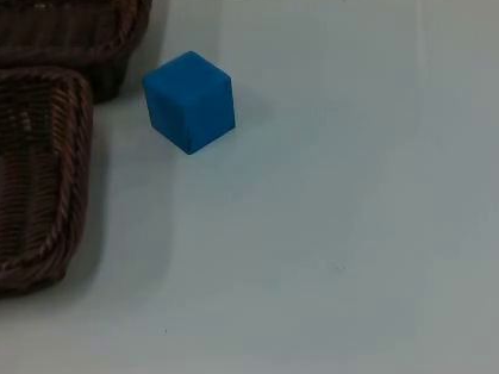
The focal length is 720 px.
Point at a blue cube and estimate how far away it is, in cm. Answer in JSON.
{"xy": [191, 100], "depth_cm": 53.5}
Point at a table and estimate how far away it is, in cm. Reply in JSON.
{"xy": [455, 254], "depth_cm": 50.2}
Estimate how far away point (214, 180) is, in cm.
55.2
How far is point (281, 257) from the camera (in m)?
0.502
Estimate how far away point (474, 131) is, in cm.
58.5
